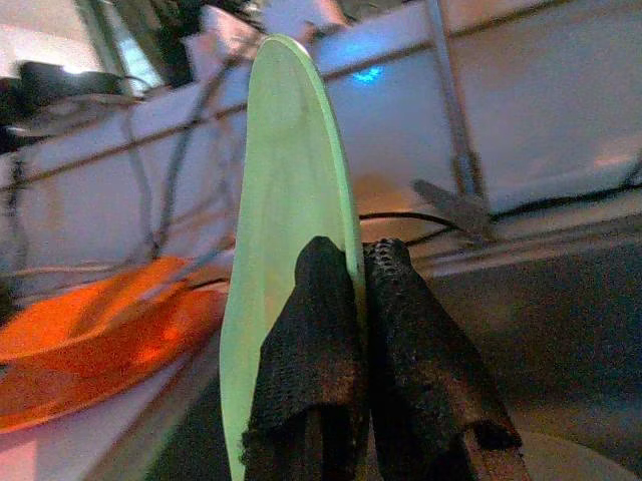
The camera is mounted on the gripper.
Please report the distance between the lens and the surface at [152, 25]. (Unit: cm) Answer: About 49.1 cm.
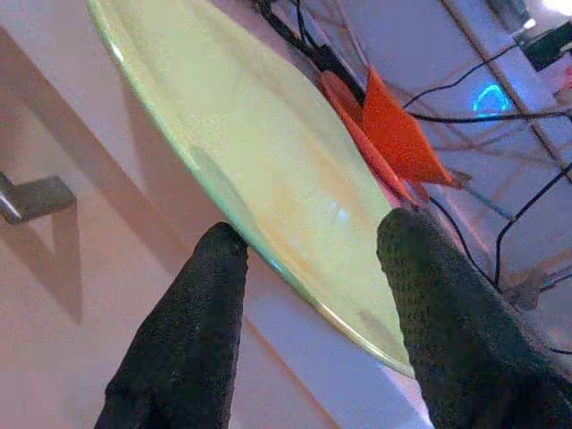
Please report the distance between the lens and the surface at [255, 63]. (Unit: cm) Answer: About 22.4 cm.
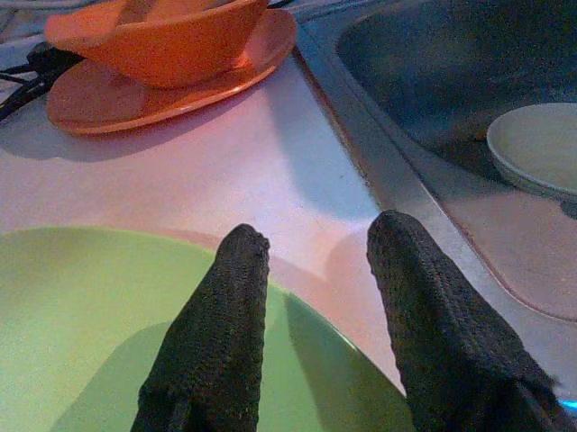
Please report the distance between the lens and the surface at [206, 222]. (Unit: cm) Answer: About 17.6 cm.
